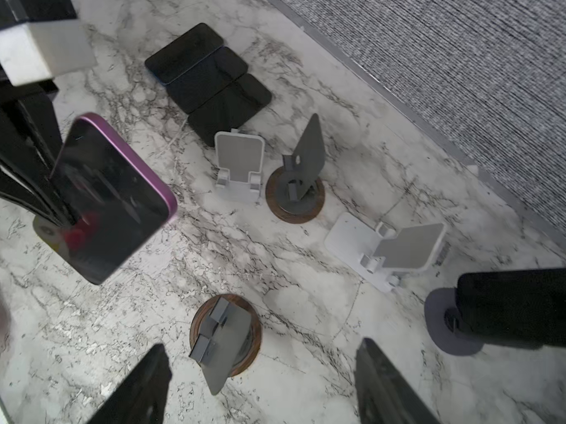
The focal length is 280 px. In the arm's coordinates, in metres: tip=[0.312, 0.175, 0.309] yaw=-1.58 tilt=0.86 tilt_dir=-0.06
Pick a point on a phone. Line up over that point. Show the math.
Phone: at (112, 197)
Spot straight below the gripper: (238, 338)
Offset right in the image ≈ -0.079 m
Offset up in the image ≈ 0.076 m
Image right, in the arm's axes = (cos(yaw), sin(yaw)) = (cos(-1.58), sin(-1.58)) = (-0.009, -1.000)
Image up, in the arm's axes = (-sin(yaw), cos(yaw)) = (1.000, -0.009)
Move = offset right · image right + offset up · image up = -0.079 · (-0.009, -1.000) + 0.076 · (1.000, -0.009) = (0.077, 0.078) m
New position = tip + move = (0.312, 0.175) + (0.077, 0.078) = (0.389, 0.253) m
Length of the move = √(0.077² + 0.078²) = 0.110 m
Lined up to begin with (within 0.02 m)? 0.110 ≥ 0.02, so no
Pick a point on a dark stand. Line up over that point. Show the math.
Dark stand: at (552, 307)
Spot straight below the gripper: (238, 338)
Offset right in the image ≈ 0.305 m
Offset up in the image ≈ 0.024 m
Image right, in the arm's axes = (cos(yaw), sin(yaw)) = (cos(-1.58), sin(-1.58)) = (-0.009, -1.000)
Image up, in the arm's axes = (-sin(yaw), cos(yaw)) = (1.000, -0.009)
Move = offset right · image right + offset up · image up = 0.305 · (-0.009, -1.000) + 0.024 · (1.000, -0.009) = (0.021, -0.305) m
New position = tip + move = (0.312, 0.175) + (0.021, -0.305) = (0.333, -0.130) m
Length of the move = √(0.021² + (-0.305)²) = 0.306 m
Lined up to begin with (within 0.02 m)? 0.306 ≥ 0.02, so no
